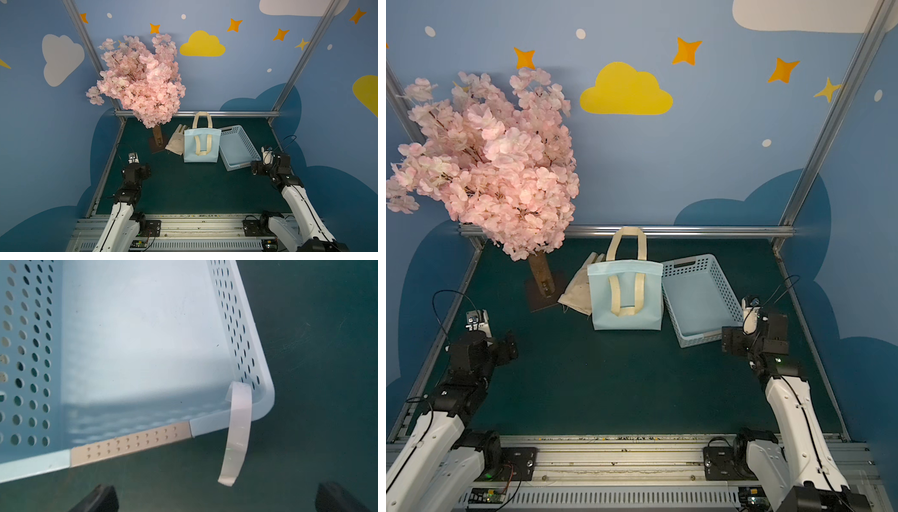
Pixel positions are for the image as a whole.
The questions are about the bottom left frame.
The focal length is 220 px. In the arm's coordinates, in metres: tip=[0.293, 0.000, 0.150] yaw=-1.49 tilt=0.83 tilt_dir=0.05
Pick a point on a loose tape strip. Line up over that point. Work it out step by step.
Loose tape strip: at (237, 428)
Going straight down, the gripper lands at: (209, 479)
Gap right in the image ≈ 0.019 m
Gap up in the image ≈ 0.037 m
Image right, in the arm's axes = (cos(yaw), sin(yaw)) = (cos(-1.49), sin(-1.49)) = (0.081, -0.997)
Image up, in the arm's axes = (-sin(yaw), cos(yaw)) = (0.997, 0.081)
Move = gap right × image right + gap up × image up = 0.019 × (0.081, -0.997) + 0.037 × (0.997, 0.081) = (0.038, -0.016) m
Goal = tip + move = (0.293, 0.000) + (0.038, -0.016) = (0.331, -0.016) m
Distance to move = √(0.038² + (-0.016)²) = 0.041 m
Lined up already (within 0.02 m)? 0.041 ≥ 0.02, so no
